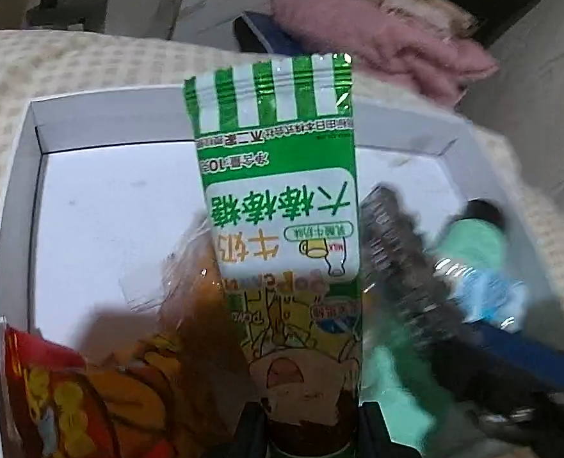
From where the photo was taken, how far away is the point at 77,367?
0.317 feet

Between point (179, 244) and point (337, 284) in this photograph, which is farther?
point (179, 244)

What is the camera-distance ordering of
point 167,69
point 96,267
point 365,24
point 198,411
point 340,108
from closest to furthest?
point 340,108 < point 198,411 < point 96,267 < point 167,69 < point 365,24

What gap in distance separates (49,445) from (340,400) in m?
0.081

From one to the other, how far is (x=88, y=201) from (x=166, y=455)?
4.97 inches

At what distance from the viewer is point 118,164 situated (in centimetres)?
18.6

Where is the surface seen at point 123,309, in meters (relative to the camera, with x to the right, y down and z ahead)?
(-0.065, 0.030, 0.148)

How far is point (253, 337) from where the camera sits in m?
0.092

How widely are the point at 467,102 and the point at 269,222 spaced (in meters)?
0.954

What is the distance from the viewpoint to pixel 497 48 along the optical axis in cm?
76.2

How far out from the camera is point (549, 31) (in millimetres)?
621

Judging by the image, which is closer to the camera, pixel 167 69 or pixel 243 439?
pixel 243 439

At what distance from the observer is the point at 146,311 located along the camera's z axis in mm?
151

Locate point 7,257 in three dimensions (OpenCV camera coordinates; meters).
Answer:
(-0.102, 0.005, 0.121)

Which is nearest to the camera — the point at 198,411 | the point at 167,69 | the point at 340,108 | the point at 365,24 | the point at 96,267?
the point at 340,108

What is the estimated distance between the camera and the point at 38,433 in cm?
8.2

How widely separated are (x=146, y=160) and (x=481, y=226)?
177 millimetres

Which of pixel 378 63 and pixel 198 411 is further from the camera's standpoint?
pixel 378 63

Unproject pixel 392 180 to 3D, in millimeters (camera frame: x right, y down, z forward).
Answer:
(67, -31, 235)

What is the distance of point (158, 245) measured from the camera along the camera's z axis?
169 millimetres

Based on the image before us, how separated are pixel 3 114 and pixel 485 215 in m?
0.280

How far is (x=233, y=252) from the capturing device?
0.086 m

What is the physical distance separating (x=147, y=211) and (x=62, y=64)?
0.453 feet
